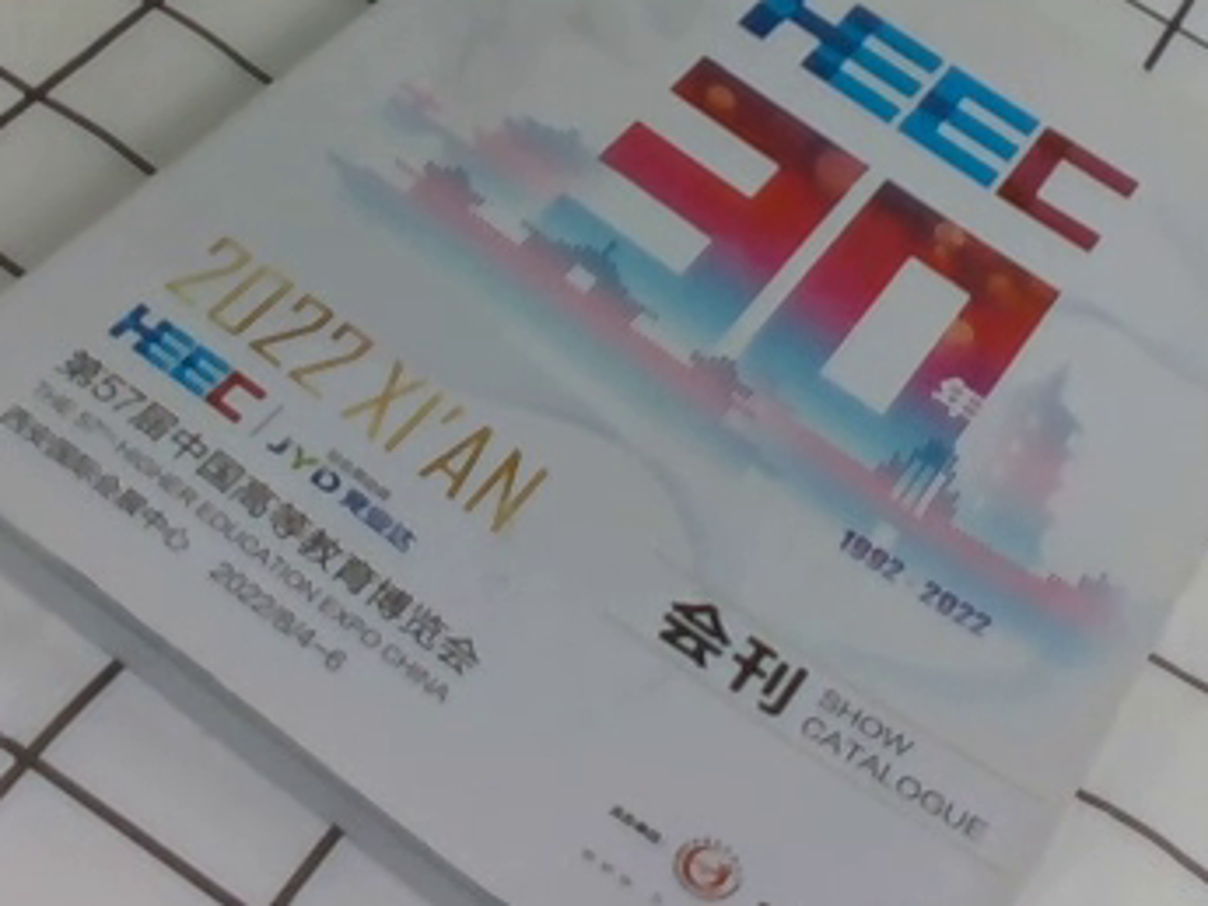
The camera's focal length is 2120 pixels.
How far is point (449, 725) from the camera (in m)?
0.376
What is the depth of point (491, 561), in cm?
40.0
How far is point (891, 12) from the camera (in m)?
0.534
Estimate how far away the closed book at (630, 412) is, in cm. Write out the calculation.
Actual size ~ 21.7 cm
Edges: (194, 154), (1119, 701)
Size in pixels = sqrt((1119 - 194)**2 + (701 - 154)**2) = 1075 px
Depth = focal length * actual size / size in pixels = 2120 * 21.7 / 1075 = 42.8 cm
